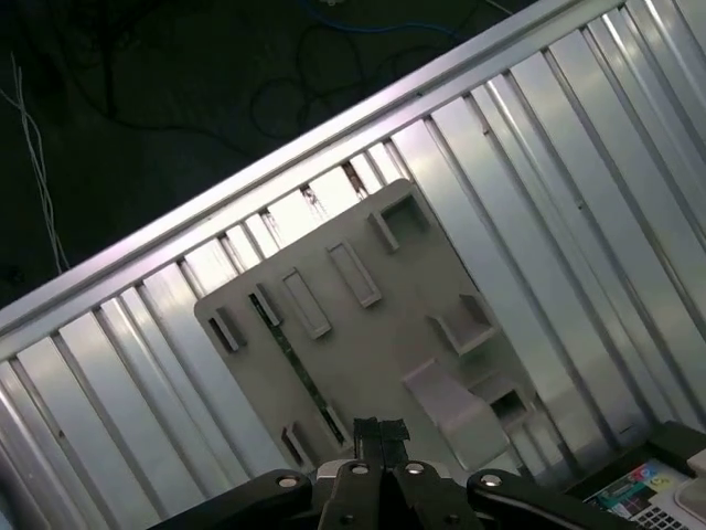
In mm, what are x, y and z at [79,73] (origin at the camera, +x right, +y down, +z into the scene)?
(-733, -529, 1158)

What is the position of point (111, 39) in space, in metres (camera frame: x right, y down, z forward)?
(-0.647, -0.621, 1.159)

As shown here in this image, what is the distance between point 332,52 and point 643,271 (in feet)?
3.470

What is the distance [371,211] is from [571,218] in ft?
0.597

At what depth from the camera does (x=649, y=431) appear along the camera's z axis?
0.373 m

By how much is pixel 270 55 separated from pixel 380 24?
0.314m

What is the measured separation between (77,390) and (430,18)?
125.4 cm

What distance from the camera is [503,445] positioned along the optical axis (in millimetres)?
223

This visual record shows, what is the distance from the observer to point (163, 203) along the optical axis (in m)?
1.166

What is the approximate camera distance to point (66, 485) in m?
0.355

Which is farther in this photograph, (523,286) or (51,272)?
(51,272)

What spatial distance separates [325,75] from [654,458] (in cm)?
112.8

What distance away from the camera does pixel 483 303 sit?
1.062 feet

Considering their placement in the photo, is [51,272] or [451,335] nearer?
[451,335]

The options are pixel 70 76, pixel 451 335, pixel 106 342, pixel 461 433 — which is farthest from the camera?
pixel 70 76

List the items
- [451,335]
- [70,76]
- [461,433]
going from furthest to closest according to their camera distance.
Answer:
[70,76], [451,335], [461,433]

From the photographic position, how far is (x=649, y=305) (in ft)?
1.226

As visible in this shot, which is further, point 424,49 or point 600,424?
point 424,49

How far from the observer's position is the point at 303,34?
118.6 centimetres

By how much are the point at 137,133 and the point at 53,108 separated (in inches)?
9.19

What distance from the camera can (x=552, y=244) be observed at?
0.372 m

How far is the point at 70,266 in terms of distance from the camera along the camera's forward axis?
1159mm

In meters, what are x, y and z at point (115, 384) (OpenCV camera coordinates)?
(-0.196, 0.094, 0.357)
